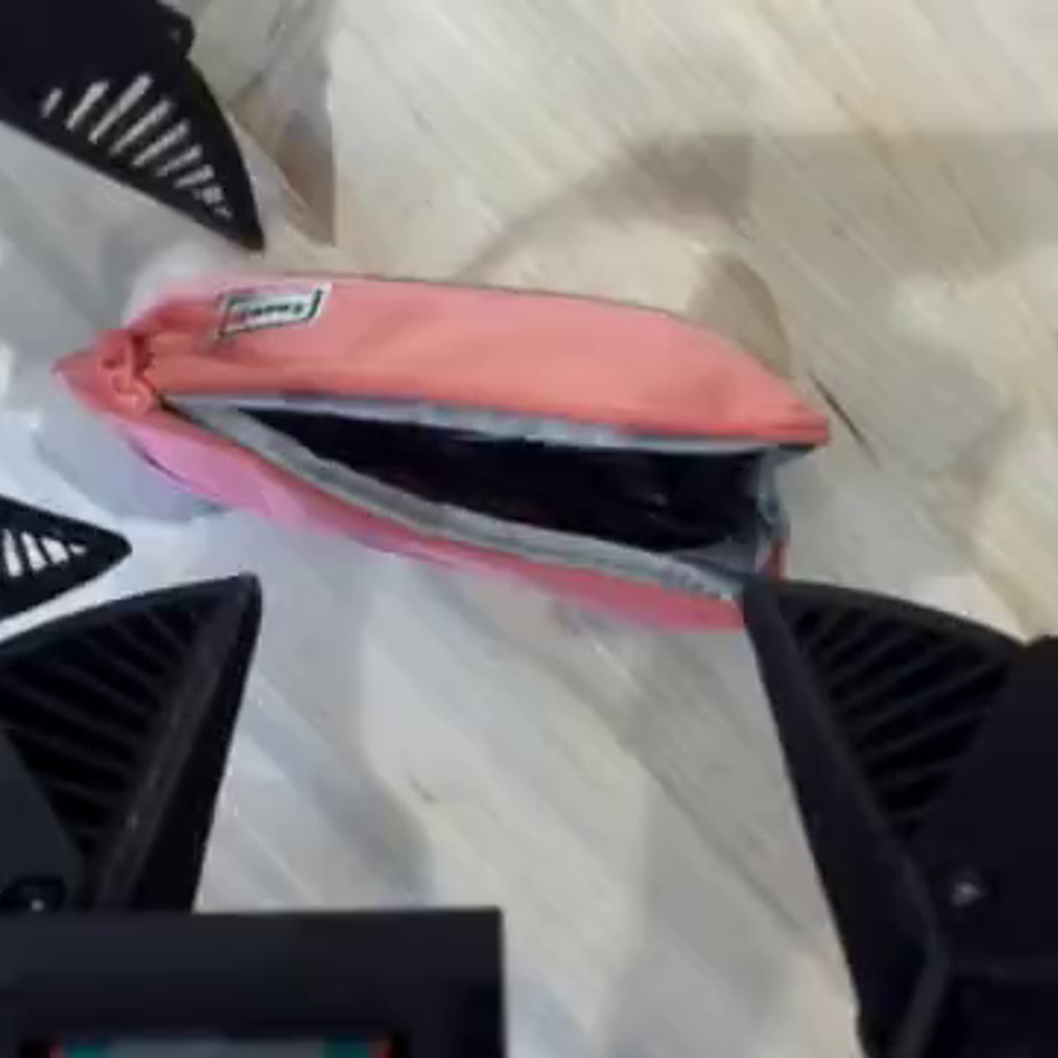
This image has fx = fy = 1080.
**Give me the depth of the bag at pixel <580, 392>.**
28.4 cm

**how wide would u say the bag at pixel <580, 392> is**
7.7 cm

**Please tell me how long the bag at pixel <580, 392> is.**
19.6 cm

